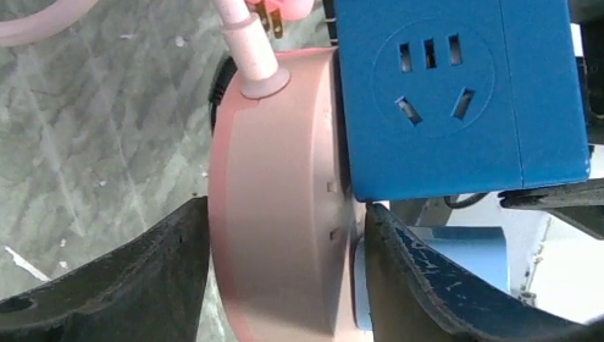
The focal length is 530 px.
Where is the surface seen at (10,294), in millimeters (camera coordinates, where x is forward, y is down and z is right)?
(203, 47, -111)

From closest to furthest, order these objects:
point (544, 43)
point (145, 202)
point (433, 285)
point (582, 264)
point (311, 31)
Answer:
point (433, 285), point (544, 43), point (145, 202), point (311, 31), point (582, 264)

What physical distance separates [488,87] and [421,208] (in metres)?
0.374

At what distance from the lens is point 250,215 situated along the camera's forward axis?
130 mm

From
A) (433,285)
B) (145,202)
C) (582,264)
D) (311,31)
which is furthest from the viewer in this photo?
(582,264)

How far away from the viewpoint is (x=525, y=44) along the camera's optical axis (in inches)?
4.94

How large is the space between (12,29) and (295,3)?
17.0 centimetres

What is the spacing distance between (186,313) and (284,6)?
0.203m

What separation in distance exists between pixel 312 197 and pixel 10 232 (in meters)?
0.135

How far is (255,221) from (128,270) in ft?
0.138

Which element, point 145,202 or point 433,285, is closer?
point 433,285

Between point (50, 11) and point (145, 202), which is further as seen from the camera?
point (145, 202)

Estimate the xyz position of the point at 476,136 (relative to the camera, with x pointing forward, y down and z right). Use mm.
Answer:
(128, -9, 43)

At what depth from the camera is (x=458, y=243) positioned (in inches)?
6.47

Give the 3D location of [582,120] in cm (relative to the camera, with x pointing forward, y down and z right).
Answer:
(12.3, -1.2, 6.6)

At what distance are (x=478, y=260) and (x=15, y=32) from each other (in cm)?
14.9

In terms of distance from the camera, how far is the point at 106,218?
0.758ft

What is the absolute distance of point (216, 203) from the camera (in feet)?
0.432

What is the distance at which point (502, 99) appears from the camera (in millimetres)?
127

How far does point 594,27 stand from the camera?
203 mm

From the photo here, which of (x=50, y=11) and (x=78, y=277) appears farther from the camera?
(x=50, y=11)

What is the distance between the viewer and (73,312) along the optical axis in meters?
0.070

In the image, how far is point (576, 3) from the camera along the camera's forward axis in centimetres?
17.8
